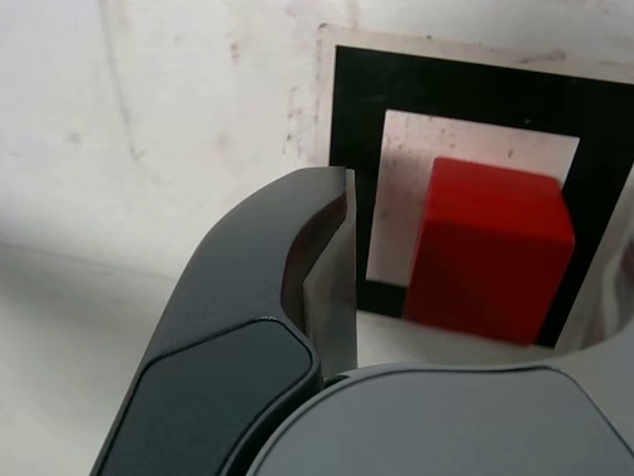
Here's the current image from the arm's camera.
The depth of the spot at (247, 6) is 15.0 cm.
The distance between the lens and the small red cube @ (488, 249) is 13.2 cm.
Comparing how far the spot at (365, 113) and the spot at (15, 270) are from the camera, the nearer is the spot at (365, 113).
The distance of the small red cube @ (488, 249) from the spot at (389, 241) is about 5.6 cm.
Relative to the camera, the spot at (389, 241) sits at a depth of 18.4 cm.
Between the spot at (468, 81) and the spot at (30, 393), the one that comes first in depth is the spot at (468, 81).
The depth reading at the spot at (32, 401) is 30.7 cm.
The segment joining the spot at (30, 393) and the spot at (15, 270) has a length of 10.1 cm.
